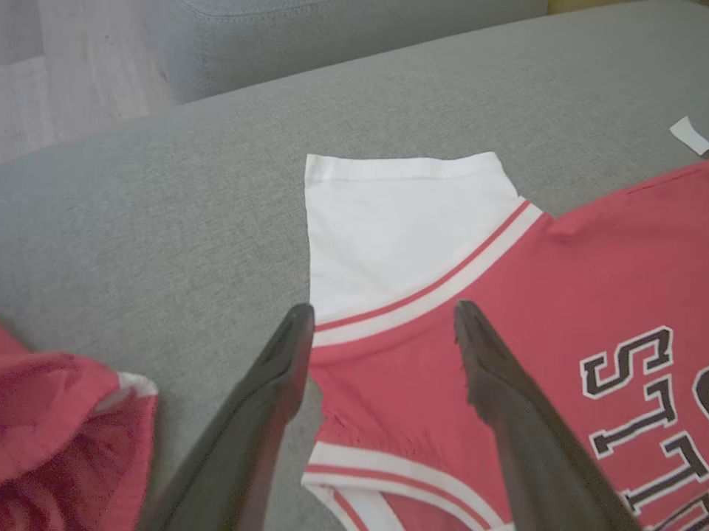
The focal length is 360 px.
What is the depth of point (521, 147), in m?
0.28
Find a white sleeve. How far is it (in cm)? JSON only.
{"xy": [396, 220], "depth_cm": 23.4}
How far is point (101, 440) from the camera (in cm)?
16.1
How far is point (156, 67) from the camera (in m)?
0.79
